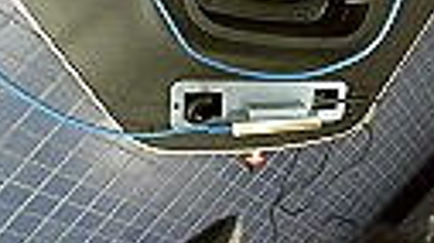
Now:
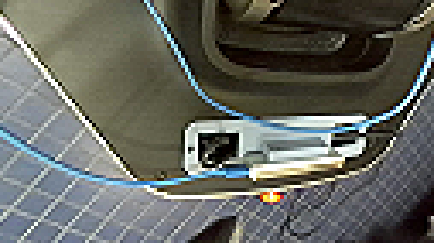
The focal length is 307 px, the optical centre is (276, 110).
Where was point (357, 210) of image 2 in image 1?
[347, 189]
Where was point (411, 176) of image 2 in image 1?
[401, 156]
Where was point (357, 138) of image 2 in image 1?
[336, 103]
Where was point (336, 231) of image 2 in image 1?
[326, 208]
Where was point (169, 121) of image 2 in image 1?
[155, 78]
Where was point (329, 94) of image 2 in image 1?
[309, 58]
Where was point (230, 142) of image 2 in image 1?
[214, 101]
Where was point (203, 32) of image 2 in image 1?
out of view
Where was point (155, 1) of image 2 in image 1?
out of view
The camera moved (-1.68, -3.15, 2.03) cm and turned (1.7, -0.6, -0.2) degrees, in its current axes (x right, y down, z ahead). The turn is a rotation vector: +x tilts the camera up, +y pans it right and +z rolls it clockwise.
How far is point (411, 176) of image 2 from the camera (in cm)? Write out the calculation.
In image 1: (401, 156)
Lens distortion: small
Without the rotation = (401, 156) rotated by (-1.7, 0.6, 0.2) degrees = (405, 166)
Parallax in y = 166 - 176 = -10 px
Pixels from centre = 166 - 110 = 56 px
Depth = (focal length * move down - pixels from centre * move ahead) / parallax = (307 * (-3.15) - 56 * 2.03) / (-10) = (-967.05 - 113.68) / (-10) = -1080.73 / (-10) = 108.1 cm
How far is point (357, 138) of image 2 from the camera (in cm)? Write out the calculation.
In image 1: (336, 103)
Lens distortion: small
Without the rotation = (336, 103) rotated by (-1.7, 0.6, 0.2) degrees = (339, 112)
Parallax in y = 112 - 138 = -26 px
Pixels from centre = 112 - 110 = 2 px
Depth = (focal length * move down - pixels from centre * move ahead) / parallax = (307 * (-3.15) - 2 * 2.03) / (-26) = (-967.05 - 4.06) / (-26) = -971.11 / (-26) = 37.4 cm
